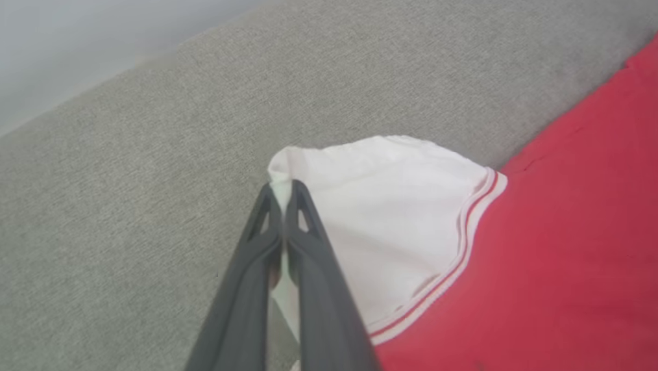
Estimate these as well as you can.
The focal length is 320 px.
Input: Tell me how far into the scene the spot at (203,13) sits, measured from the camera. (in millimeters) A rough figure will do. Tell me briefly.
Output: Roughly 421mm from the viewpoint.
Input: Please determine whether the spot at (134,166) is closer to the camera than the spot at (550,88). (Y/N)
Output: Y.
Input: dist the spot at (550,88) to the spot at (450,234) in millimeters? A rough figure will do. Tell me briefly.
Output: Close to 162mm.
Input: What is the distance between the camera and the spot at (503,221) in millimeters? A rough figure will do. Tell me briefly.
Output: About 225mm.
